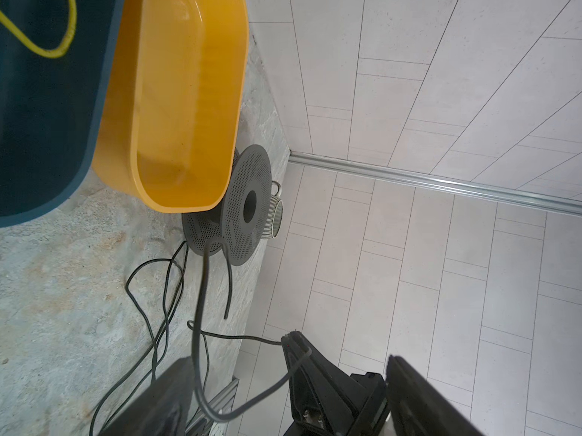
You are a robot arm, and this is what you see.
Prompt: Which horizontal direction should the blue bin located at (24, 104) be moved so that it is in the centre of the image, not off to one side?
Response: right

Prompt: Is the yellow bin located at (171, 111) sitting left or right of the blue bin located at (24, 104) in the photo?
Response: right

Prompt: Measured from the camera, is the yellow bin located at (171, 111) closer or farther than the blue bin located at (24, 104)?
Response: farther

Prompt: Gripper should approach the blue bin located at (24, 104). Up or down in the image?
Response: up

